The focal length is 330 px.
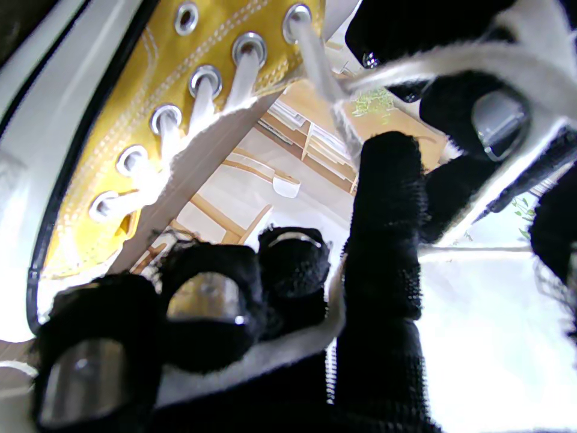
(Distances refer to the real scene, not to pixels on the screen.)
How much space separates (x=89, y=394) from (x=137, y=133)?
0.078 meters

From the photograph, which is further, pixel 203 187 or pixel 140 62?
pixel 203 187

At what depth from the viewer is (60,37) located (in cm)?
9.0

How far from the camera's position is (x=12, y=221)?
9.2cm

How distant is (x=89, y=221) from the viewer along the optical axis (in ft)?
0.366

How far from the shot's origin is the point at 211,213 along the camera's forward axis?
0.478 meters

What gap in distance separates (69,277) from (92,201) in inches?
1.44

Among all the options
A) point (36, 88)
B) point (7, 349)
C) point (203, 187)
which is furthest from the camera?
point (203, 187)

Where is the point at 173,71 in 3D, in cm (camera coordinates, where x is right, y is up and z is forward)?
(-3.7, 4.6, 10.1)

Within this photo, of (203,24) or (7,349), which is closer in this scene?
(203,24)

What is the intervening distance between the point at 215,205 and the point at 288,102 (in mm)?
244

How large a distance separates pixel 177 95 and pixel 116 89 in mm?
19

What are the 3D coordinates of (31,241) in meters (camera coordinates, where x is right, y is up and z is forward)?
(-0.084, -0.008, 0.098)

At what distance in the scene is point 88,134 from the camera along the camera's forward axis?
95mm

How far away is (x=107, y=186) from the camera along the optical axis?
108mm

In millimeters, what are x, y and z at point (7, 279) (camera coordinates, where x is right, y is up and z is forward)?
(-94, -21, 99)

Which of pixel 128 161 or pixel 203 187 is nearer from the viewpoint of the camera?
pixel 128 161

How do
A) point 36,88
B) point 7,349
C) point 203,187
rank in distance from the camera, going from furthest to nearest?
point 203,187, point 7,349, point 36,88

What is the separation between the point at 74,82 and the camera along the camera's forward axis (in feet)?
0.294

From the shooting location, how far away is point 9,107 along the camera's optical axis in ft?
0.289

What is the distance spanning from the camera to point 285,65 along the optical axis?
116 millimetres
